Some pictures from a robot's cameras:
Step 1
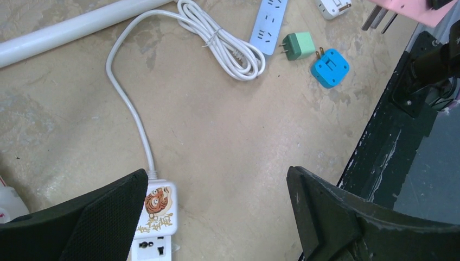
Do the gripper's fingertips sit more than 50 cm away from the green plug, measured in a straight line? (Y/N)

N

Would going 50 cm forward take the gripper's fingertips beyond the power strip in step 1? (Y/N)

Y

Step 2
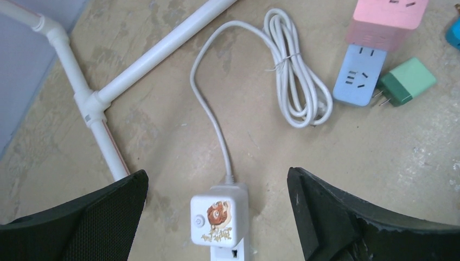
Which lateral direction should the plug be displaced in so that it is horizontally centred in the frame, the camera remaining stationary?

left

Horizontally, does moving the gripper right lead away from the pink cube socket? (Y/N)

N

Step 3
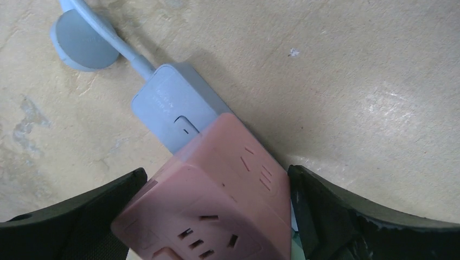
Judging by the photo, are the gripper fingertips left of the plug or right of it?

right

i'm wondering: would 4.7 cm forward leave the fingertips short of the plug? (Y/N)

N

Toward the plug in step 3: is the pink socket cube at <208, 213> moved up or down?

up

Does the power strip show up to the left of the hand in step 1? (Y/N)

N

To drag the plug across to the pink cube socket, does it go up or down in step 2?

up

